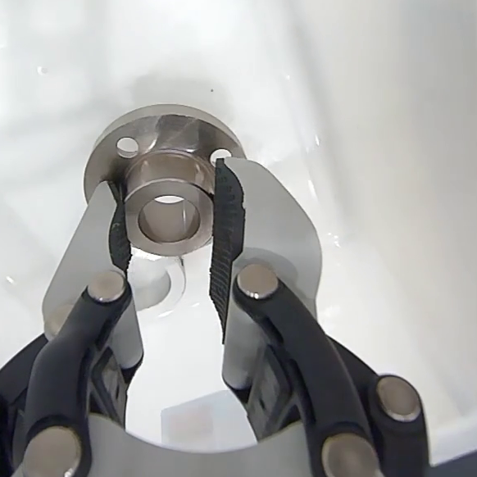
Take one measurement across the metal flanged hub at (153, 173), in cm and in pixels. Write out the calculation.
True size ≈ 4.0 cm
Endpoints: (94, 149), (211, 197)
Size in pixels = √((211 − 94)² + (197 − 149)²) = 126 px
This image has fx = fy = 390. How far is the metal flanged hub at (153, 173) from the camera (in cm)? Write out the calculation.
Depth = focal length × true size ÷ size in pixels = 390 × 4.0 ÷ 126 = 12.4 cm
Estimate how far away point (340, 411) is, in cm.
6.3
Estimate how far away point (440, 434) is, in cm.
12.5
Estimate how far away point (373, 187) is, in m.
0.18
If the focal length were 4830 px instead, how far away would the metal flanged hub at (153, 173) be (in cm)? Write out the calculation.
Depth = focal length × true size ÷ size in pixels = 4830 × 4.0 ÷ 126 = 153.3 cm
